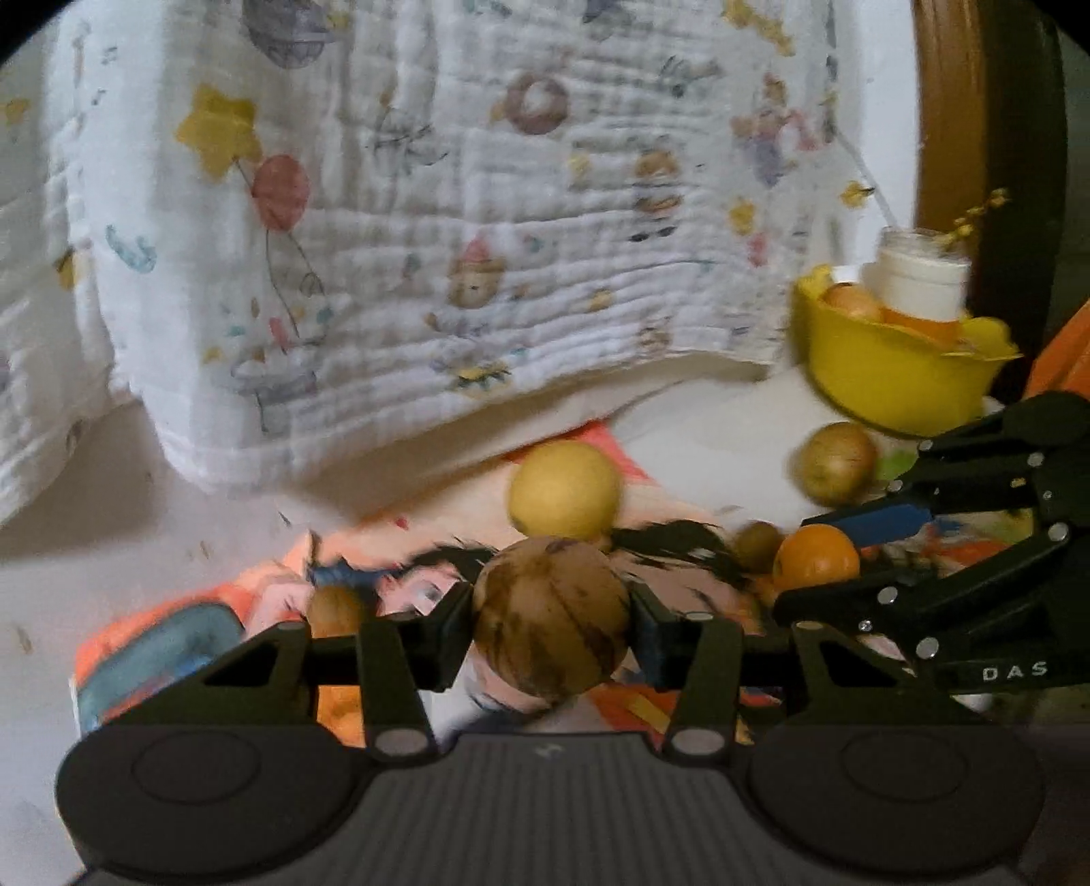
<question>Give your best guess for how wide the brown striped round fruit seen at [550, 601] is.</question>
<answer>0.043 meters</answer>
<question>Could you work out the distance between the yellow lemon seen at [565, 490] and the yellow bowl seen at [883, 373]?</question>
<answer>0.267 meters</answer>
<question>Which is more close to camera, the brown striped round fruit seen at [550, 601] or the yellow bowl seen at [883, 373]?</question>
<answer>the brown striped round fruit</answer>
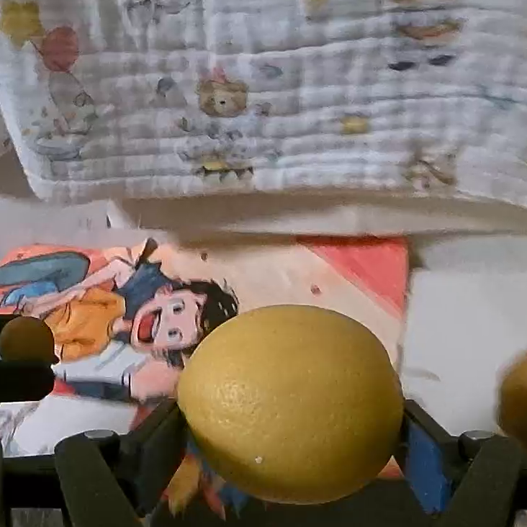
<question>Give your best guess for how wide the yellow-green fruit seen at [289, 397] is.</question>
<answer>0.050 meters</answer>
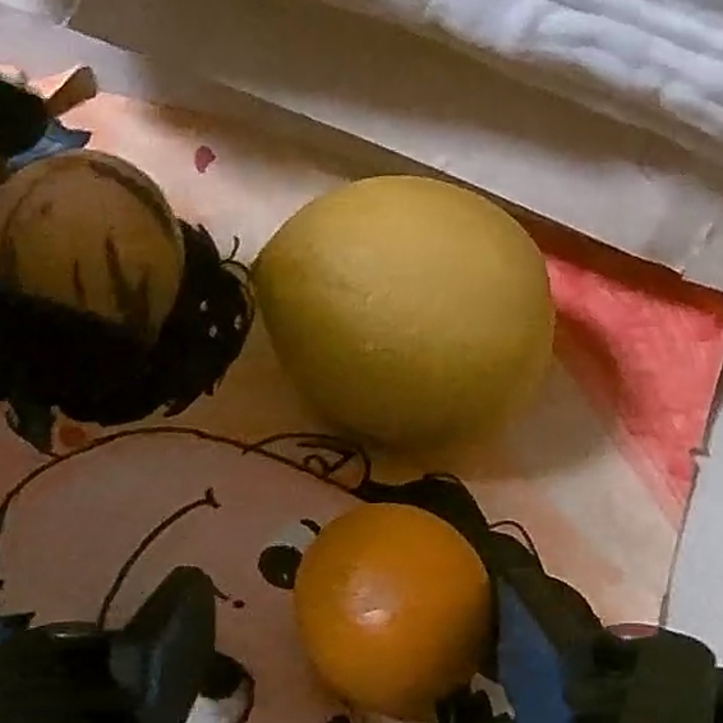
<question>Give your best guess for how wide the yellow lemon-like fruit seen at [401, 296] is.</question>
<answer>0.057 meters</answer>
